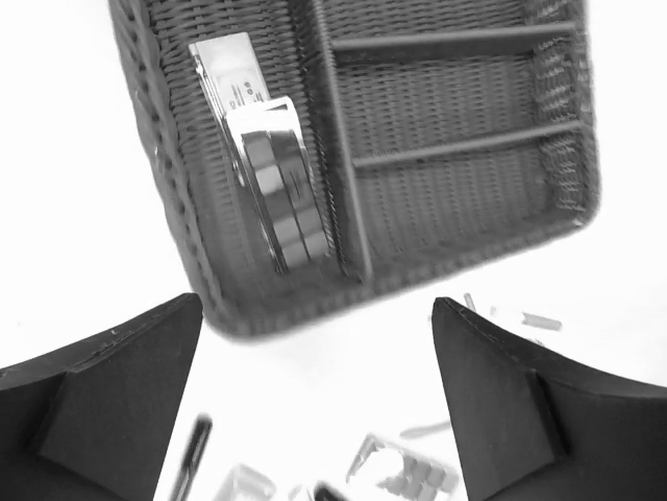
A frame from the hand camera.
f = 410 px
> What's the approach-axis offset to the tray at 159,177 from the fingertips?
113 mm
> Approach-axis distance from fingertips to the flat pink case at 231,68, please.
211 mm
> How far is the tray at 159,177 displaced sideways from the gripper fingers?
left: 99 mm
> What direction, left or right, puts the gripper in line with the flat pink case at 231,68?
left
